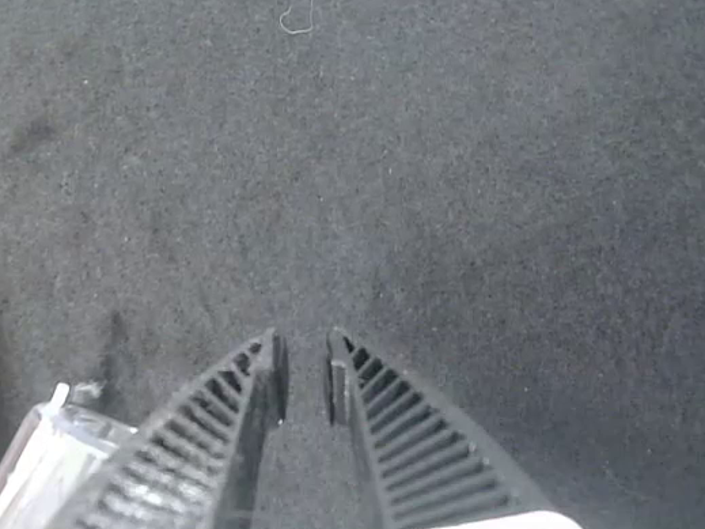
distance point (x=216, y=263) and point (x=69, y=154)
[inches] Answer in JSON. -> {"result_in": 2.5}
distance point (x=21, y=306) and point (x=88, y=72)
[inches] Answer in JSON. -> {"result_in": 3.1}
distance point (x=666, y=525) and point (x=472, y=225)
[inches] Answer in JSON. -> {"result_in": 3.4}
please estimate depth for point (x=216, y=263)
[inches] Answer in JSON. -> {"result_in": 7.2}
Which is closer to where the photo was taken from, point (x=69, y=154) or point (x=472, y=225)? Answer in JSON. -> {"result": "point (x=472, y=225)"}
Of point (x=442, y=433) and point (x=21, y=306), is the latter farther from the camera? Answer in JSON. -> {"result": true}
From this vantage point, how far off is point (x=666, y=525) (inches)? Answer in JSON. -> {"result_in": 5.8}
